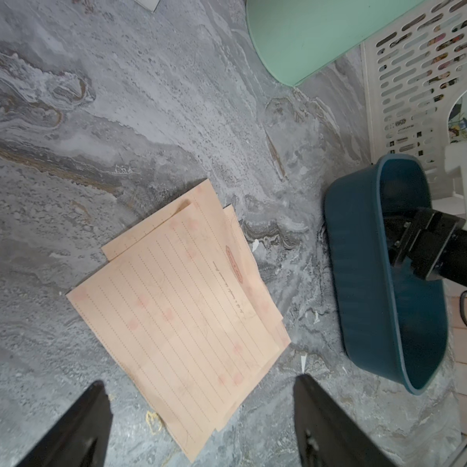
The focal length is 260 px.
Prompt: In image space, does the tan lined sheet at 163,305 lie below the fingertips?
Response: No.

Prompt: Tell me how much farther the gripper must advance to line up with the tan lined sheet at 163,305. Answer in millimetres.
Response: Approx. 85 millimetres.

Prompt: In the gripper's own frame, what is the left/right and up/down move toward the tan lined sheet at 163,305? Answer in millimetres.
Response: Shift 28 millimetres left and 37 millimetres down.

